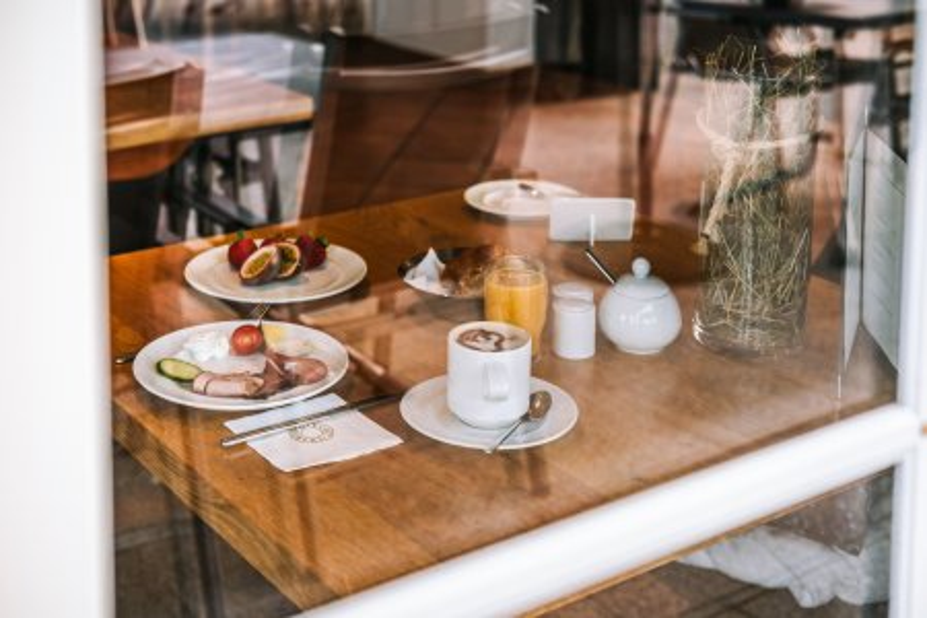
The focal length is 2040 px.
### camera to the knife distance pls
No need to be exact.
Roughly 1.8 m

### depth of the white saucer at pixel (472, 437)
No need to be exact.
Roughly 1.8 m

### Depth estimate for the small white dish at pixel (239, 404), please. No need to be exact.
Roughly 1.8 m

